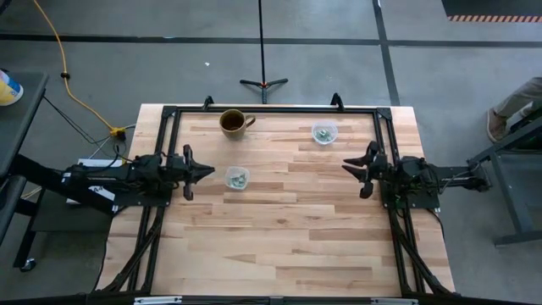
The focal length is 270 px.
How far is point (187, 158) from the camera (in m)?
0.906
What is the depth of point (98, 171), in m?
0.857
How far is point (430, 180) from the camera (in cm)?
82.8
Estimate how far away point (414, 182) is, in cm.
85.1
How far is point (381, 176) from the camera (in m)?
0.809
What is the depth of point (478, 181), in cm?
87.5
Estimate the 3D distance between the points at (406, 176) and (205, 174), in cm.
61.9
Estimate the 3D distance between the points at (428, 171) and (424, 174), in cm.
1.9
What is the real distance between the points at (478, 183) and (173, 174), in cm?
98.6
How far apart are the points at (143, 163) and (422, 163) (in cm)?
80.5
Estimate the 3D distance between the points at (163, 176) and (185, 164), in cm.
7.9
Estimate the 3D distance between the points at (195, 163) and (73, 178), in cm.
37.9
